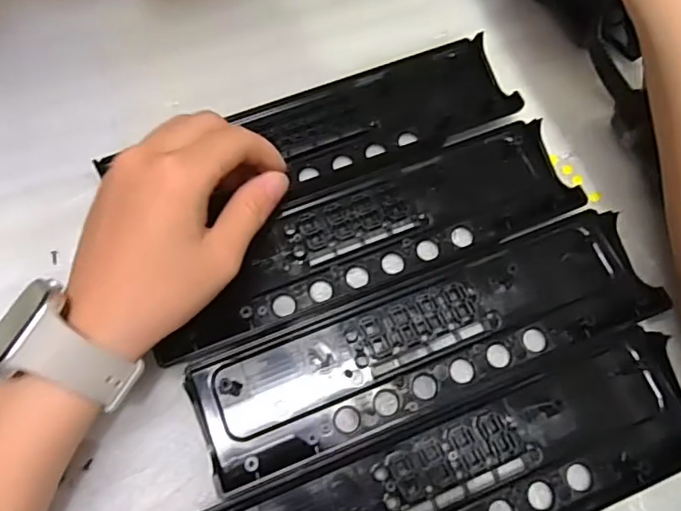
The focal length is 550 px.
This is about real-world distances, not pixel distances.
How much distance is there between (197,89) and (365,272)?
0.530 feet

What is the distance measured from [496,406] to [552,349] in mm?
44

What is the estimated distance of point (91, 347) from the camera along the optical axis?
0.223 meters

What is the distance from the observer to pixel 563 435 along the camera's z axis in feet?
0.919

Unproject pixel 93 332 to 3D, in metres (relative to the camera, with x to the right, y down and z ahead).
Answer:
(-0.101, 0.032, 0.223)

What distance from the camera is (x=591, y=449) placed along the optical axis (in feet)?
0.917

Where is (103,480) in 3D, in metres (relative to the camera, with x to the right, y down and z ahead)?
(-0.118, 0.112, 0.271)

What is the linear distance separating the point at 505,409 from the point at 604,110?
196 mm

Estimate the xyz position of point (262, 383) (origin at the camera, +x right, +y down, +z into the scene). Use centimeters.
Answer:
(-4.0, 6.7, 28.6)

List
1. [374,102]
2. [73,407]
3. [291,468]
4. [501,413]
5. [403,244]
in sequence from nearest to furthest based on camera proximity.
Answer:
[73,407] → [291,468] → [501,413] → [403,244] → [374,102]

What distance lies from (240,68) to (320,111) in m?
0.065

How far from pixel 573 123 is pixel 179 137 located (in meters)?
0.243

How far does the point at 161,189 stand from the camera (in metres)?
0.227

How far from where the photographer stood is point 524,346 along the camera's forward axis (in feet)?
0.981

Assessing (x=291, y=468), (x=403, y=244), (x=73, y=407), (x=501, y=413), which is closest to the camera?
(x=73, y=407)

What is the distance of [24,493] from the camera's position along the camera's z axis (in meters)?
0.213

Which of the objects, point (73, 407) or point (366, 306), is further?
point (366, 306)

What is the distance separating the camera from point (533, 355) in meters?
0.297

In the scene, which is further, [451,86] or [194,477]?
[451,86]

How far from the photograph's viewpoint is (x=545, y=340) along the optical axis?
0.981ft

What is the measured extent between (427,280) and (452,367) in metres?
0.050

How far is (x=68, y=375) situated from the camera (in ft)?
0.720

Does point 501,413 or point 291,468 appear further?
point 501,413
